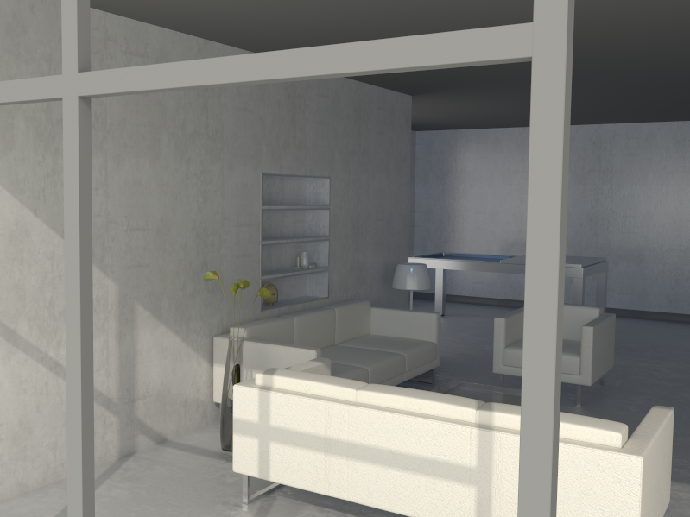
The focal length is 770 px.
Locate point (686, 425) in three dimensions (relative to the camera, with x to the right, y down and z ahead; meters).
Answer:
(2.31, 1.13, 5.26)

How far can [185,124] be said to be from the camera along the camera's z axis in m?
4.70

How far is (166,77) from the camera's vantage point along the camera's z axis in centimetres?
148

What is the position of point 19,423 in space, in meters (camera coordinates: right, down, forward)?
(-1.62, 0.82, 3.78)

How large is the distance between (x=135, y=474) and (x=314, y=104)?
312 cm

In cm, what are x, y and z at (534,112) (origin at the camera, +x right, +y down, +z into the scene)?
(28, -21, 113)

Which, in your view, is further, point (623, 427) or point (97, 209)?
point (97, 209)

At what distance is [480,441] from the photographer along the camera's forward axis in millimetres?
3098

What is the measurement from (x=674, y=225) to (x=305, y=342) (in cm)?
608

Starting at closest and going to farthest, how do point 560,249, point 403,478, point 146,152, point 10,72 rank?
point 560,249 → point 403,478 → point 10,72 → point 146,152

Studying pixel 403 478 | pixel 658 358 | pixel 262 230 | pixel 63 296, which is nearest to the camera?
pixel 403 478

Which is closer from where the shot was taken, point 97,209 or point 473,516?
point 473,516

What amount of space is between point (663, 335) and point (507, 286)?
247 centimetres

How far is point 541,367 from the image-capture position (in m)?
1.14

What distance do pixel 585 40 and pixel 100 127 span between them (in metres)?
2.97

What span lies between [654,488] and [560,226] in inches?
92.2

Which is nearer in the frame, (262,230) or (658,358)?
(262,230)

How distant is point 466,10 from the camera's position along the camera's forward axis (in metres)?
4.04

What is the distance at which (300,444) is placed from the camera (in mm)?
3549

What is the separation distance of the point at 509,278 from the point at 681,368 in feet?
12.8

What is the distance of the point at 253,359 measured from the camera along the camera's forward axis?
4.84m

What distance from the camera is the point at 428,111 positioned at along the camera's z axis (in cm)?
877

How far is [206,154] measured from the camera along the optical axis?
4891mm
